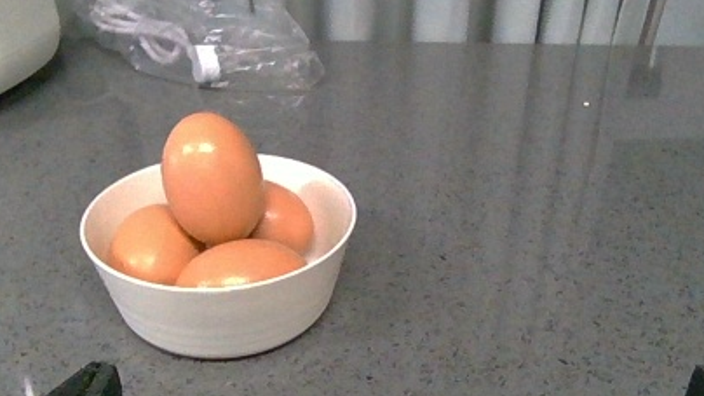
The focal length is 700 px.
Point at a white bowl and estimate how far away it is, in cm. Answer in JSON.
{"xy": [237, 321], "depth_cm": 27.3}
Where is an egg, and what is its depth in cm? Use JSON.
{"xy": [211, 161], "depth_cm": 28.7}
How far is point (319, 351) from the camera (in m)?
0.300
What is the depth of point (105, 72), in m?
0.621
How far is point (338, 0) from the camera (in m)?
0.716
